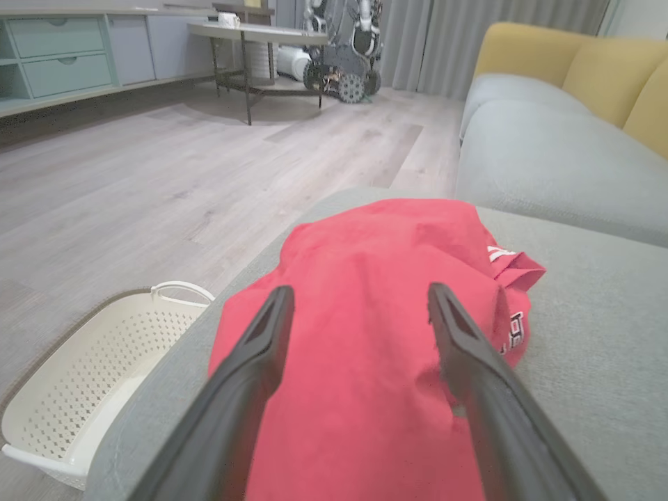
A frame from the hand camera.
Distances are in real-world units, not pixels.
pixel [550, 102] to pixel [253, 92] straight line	1.72 meters
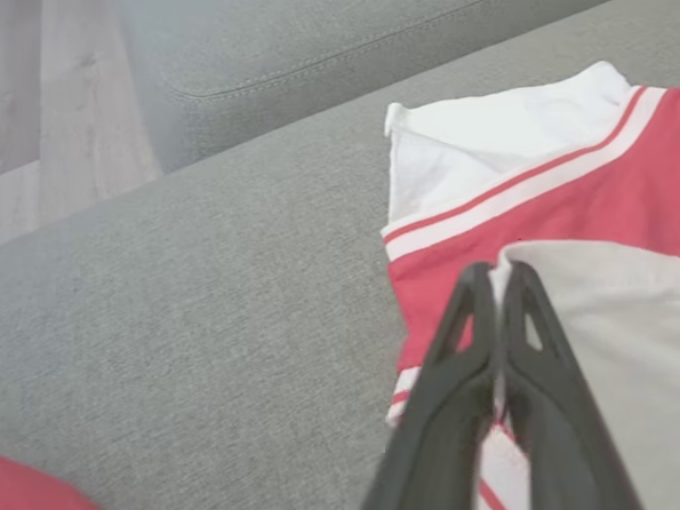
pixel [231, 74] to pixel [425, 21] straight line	0.17 meters
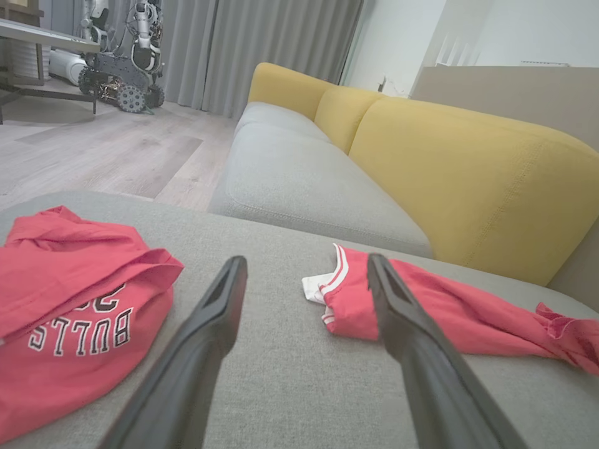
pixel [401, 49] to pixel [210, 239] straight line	2.22 meters
